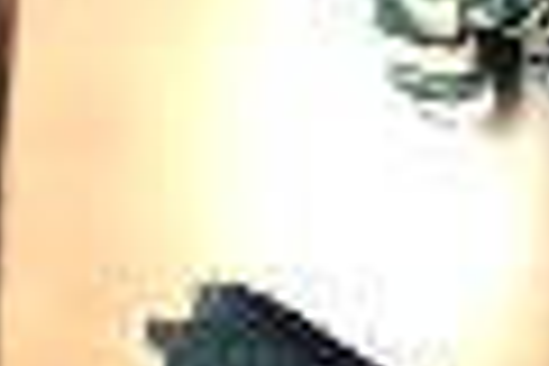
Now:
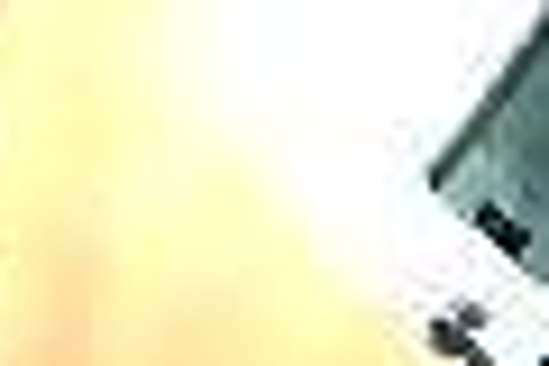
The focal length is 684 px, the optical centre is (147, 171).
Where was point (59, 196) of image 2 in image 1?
[63, 355]
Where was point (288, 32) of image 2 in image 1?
[244, 193]
